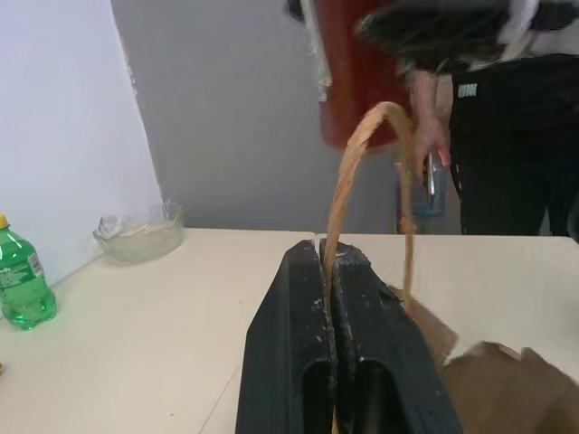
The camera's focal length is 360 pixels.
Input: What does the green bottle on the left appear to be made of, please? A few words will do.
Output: Clear green plastic
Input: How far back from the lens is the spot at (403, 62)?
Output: Approx. 18.1 cm
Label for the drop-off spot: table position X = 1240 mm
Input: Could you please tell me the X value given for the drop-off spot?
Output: 1240 mm
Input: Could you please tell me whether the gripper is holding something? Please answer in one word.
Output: Yes
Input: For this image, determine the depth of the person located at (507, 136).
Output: Approx. 86.6 cm
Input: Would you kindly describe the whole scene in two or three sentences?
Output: A dark gripper holds a tan, cord-like loop above a pale tabletop, with brown paper-like material beneath it. A green bottle and a clear bowl sit on the left side of the table, and a blurry red and black object hangs overhead. In the background, a person in dark clothing stands near a grey partition.
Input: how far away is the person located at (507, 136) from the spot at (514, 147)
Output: Approx. 3.3 cm
